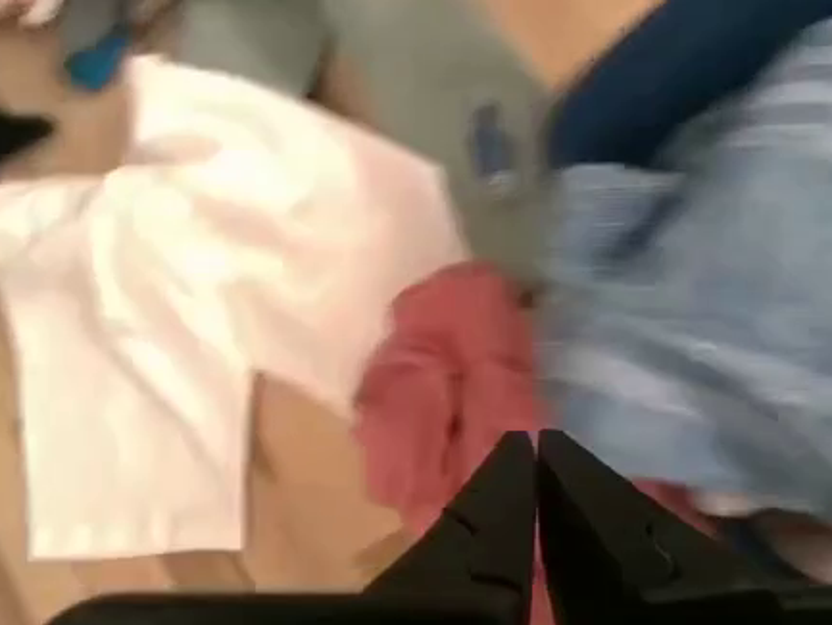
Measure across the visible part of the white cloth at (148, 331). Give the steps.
Physical span ≈ 26.9 cm
Edges: (29, 493), (314, 108)
Apparent span = √((314 − 29)² + (493 − 108)²) = 479 px
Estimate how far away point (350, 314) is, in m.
0.313
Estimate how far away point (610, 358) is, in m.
0.144
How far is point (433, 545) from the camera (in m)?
0.066
